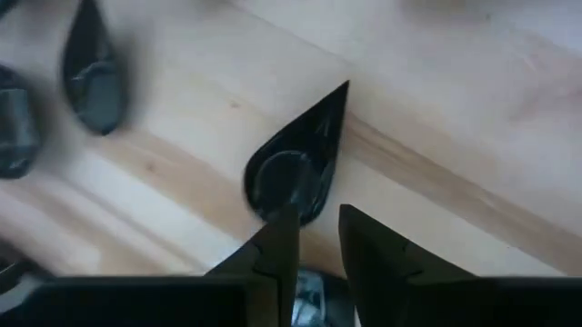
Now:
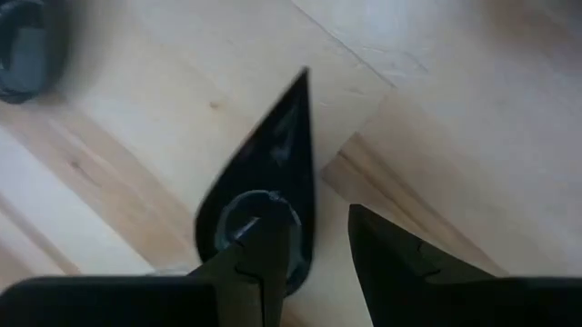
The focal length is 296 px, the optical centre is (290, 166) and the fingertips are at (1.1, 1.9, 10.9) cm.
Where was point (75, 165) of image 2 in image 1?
[151, 169]
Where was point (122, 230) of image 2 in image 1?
[193, 207]
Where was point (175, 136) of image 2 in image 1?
[214, 133]
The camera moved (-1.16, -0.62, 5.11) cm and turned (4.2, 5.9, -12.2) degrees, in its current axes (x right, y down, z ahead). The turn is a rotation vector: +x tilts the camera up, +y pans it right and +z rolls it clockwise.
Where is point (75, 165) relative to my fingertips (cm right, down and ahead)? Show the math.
Match in image 1: (151, 169)
Lens distortion: small
Corrected for the turn = (151, 169) rotated by (-4.2, -5.9, 12.2) degrees = (112, 157)
Shift in x = 112 - 75 = 37 px
Pixels from centre = 112 - 290 = -178 px
Depth = (focal length * move right - pixels from centre * move ahead) / shift = (296 * (-1.16) - (-178) * 5.11) / 37 = (-343.36 - (-909.58)) / 37 = 566.22 / 37 = 15.3 cm
Right of the camera ~ -11.3 cm
Down from the camera ~ -0.1 cm
From the fingertips = (right, down, depth) - fingertips = (-11.3, -0.1, 15.3) - (1.1, 1.9, 10.9) = (-12.4, -2.0, 4.4) cm
Would the fingertips close on that exact spot? no
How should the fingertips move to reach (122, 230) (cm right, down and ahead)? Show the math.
Match in image 1: (193, 207)
Lens distortion: small
Corrected for the turn = (193, 207) rotated by (-4.2, -5.9, 12.2) degrees = (148, 205)
Shift in x = 148 - 122 = 26 px
Pixels from centre = 148 - 290 = -142 px
Depth = (focal length * move right - pixels from centre * move ahead) / shift = (296 * (-1.16) - (-142) * 5.11) / 26 = (-343.36 - (-725.62)) / 26 = 382.26 / 26 = 14.7 cm
Right of the camera ~ -8.5 cm
Down from the camera ~ 3.2 cm
From the fingertips = (right, down, depth) - fingertips = (-8.5, 3.2, 14.7) - (1.1, 1.9, 10.9) = (-9.6, 1.3, 3.8) cm
Would the fingertips close on that exact spot? no
